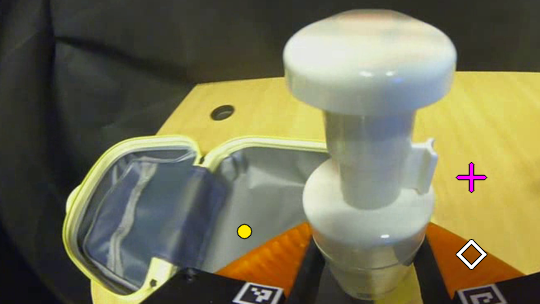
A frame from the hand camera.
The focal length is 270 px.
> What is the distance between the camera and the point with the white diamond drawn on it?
~8.4 centimeters
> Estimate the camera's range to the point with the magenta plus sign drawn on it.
~28.1 centimeters
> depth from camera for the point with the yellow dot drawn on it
~32.8 centimeters
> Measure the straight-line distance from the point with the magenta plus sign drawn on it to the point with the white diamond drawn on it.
~27.0 centimeters
